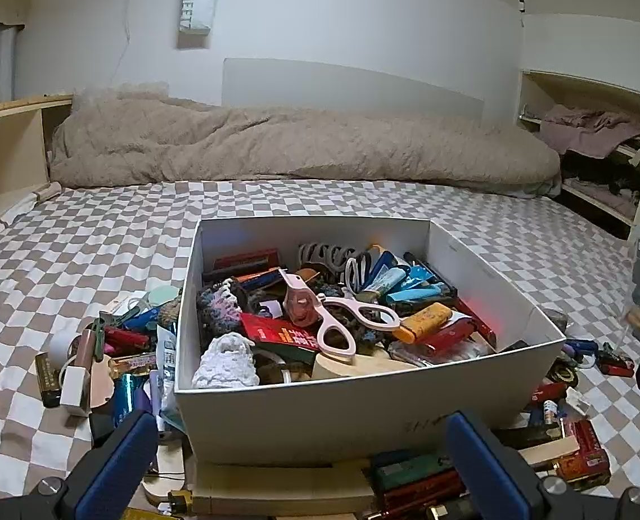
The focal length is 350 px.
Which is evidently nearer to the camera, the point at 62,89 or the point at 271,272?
the point at 271,272

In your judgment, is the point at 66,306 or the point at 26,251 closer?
the point at 66,306

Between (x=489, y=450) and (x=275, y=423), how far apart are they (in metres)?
0.139

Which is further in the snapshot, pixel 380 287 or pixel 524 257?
pixel 524 257

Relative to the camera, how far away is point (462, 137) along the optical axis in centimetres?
117.6

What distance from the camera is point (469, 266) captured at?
379 millimetres

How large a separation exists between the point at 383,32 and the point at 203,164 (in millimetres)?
925

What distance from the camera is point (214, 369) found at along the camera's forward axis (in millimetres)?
211

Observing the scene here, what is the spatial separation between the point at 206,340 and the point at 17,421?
20.7cm

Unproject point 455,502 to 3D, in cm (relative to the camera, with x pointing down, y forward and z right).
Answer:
(16.8, 18.9, 10.2)

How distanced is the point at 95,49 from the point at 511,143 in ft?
5.479

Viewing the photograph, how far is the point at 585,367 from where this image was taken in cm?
36.3

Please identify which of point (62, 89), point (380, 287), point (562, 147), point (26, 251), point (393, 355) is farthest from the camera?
point (562, 147)

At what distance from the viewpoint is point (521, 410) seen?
0.904ft

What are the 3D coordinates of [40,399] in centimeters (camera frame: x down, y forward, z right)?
(12.2, 22.8, -26.6)

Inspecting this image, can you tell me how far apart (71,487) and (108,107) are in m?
1.136

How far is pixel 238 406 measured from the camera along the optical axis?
172mm

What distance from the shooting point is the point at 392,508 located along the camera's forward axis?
0.189 m

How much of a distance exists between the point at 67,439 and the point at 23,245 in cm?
50.7

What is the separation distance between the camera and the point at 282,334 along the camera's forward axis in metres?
0.265

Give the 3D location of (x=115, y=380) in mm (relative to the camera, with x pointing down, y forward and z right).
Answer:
(101, 252, -181)

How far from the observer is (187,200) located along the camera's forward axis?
782 millimetres

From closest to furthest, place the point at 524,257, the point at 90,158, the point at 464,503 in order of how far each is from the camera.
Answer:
the point at 464,503 < the point at 524,257 < the point at 90,158
